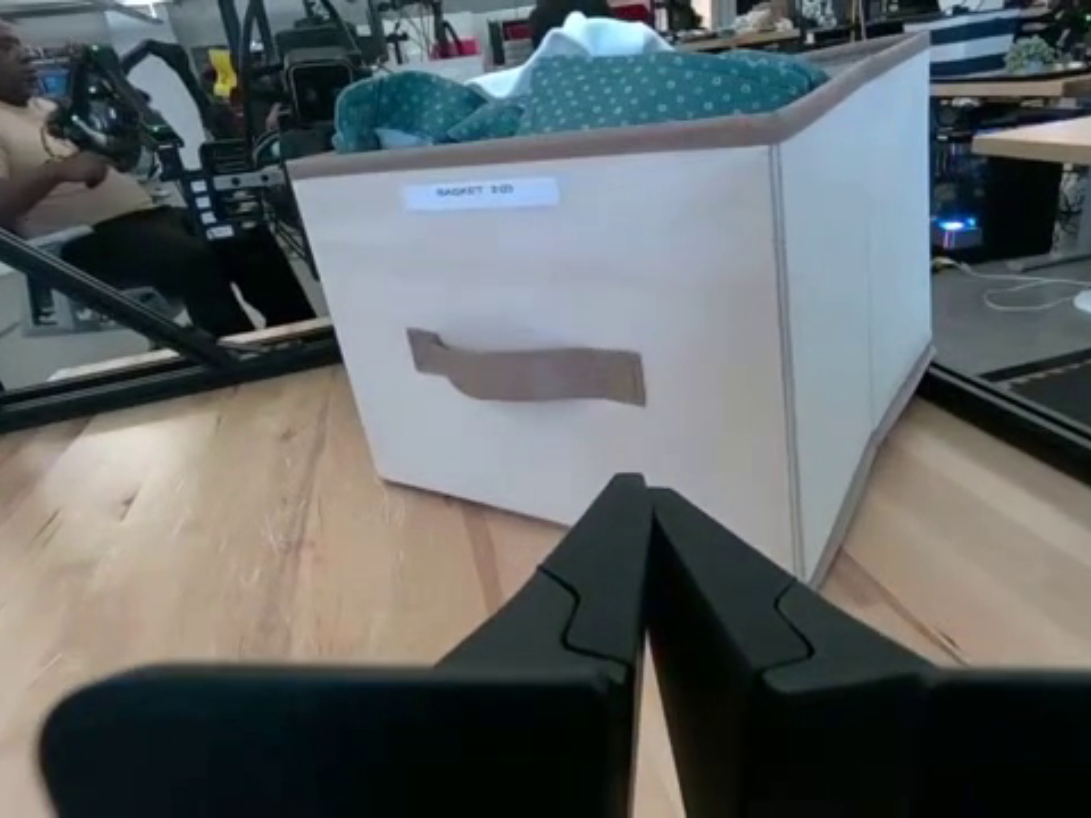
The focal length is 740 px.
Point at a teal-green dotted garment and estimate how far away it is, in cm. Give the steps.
Pixel: (405, 110)
Opposite edges: (337, 116), (818, 69)
Size in the image = √((818 − 337)² + (116 − 69)²) = 483 px
Physical size ≈ 23.4 cm
Distance from the camera = focal length × physical size / size in the image = 740 × 23.4 / 483 = 35.9 cm
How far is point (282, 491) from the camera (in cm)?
50.1
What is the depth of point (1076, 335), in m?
2.44
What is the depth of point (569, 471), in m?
0.39
